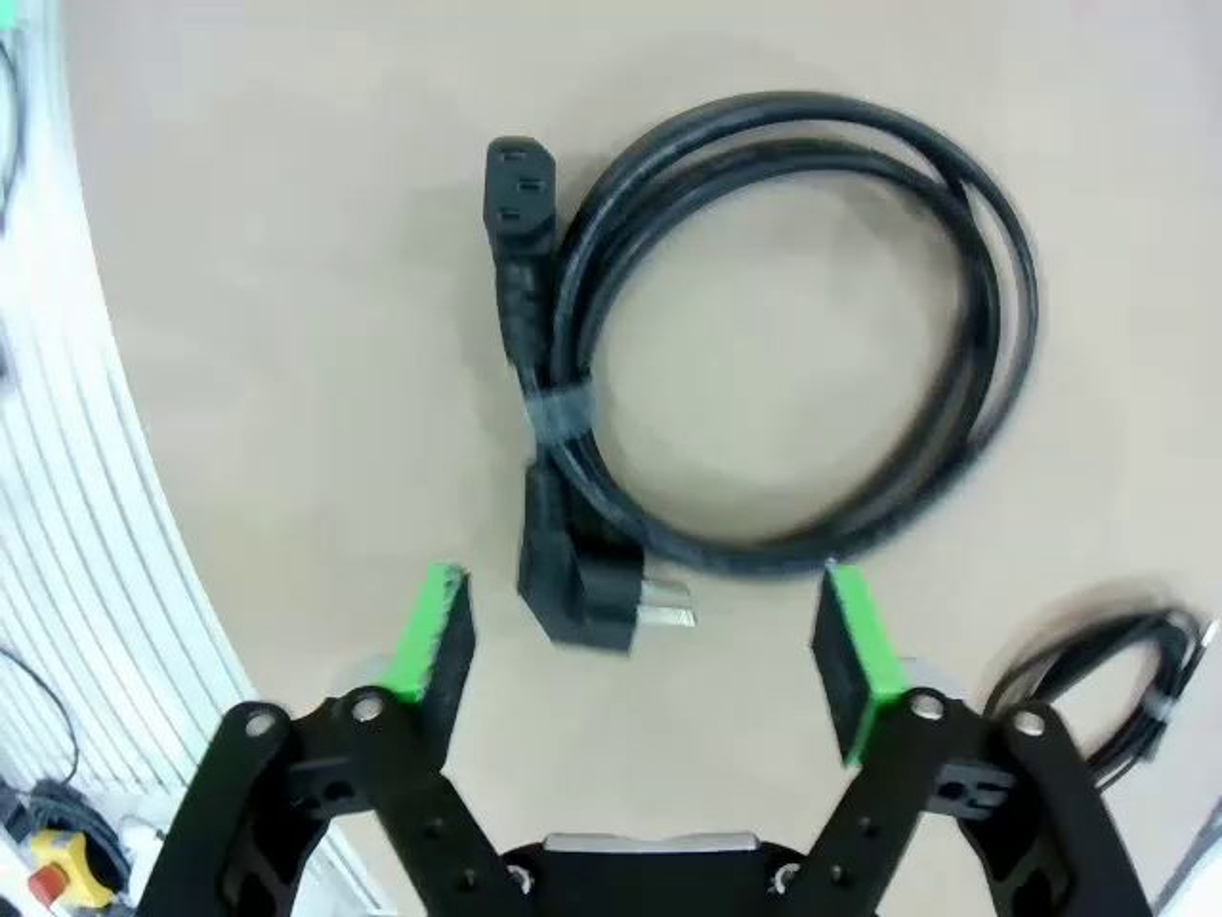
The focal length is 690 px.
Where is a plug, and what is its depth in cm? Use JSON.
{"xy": [587, 591], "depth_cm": 19.7}
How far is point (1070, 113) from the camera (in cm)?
16.7
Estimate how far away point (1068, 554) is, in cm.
23.4
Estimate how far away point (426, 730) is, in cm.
10.5
